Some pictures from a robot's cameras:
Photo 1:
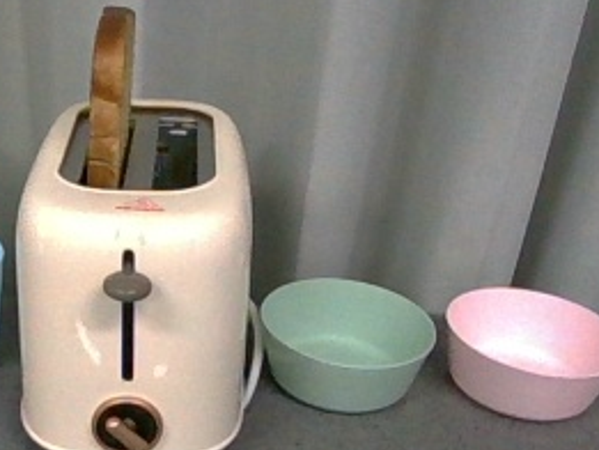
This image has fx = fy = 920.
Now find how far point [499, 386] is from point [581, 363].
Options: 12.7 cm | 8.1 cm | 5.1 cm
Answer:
8.1 cm
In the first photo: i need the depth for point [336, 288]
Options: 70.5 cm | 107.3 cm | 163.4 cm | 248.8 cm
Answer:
70.5 cm
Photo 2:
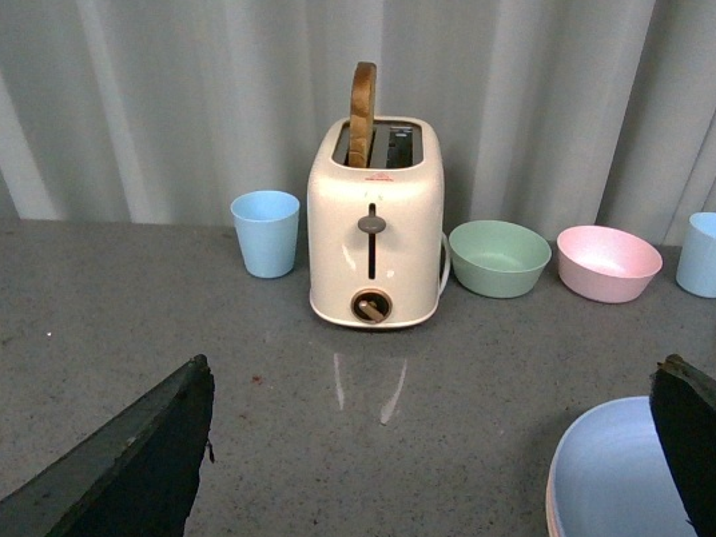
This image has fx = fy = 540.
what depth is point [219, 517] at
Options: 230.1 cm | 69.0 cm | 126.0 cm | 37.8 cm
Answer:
37.8 cm
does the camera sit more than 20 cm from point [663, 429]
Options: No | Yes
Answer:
No
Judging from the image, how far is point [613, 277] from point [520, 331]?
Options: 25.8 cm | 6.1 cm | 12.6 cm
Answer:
12.6 cm
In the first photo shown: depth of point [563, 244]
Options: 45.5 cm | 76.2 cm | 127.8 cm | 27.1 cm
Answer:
76.2 cm
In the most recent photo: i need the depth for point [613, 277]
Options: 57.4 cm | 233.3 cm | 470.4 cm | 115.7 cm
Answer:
57.4 cm
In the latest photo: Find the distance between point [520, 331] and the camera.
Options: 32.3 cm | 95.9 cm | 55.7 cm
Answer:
55.7 cm
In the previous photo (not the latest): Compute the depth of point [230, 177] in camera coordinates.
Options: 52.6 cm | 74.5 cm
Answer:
52.6 cm
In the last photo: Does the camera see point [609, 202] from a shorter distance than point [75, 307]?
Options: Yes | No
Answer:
No
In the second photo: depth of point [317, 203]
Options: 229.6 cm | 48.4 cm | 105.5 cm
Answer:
48.4 cm
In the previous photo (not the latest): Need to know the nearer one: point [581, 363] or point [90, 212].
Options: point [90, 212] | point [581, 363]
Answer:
point [90, 212]
